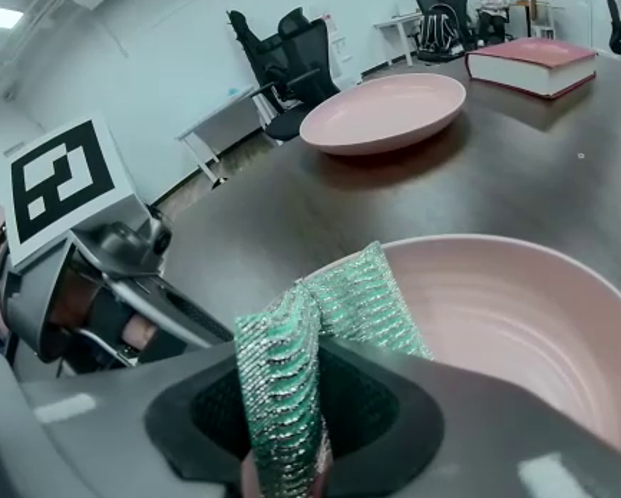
Report the depth value at the point at [234, 282].
a: 5.9 in b: 4.0 in c: 8.6 in d: 12.6 in
c: 8.6 in
quick check: the point at [256, 78] or the point at [453, 220] closer to cam?
a: the point at [453, 220] b: the point at [256, 78]
a: the point at [453, 220]
Please verify whether the lens is less than 10 in from the point at [386, 145].
a: No b: Yes
b: Yes
How far off is the point at [179, 261] from whoever took this picture?
a: 22.1 in b: 11.3 in c: 43.4 in d: 85.1 in
b: 11.3 in
Find the distance between the point at [386, 145] and the point at [383, 286].
a: 6.4 in b: 0.8 in c: 3.2 in d: 1.6 in
a: 6.4 in
Seen from the camera, which is farther off, the point at [131, 185] or the point at [383, 286]?
a: the point at [131, 185] b: the point at [383, 286]
b: the point at [383, 286]
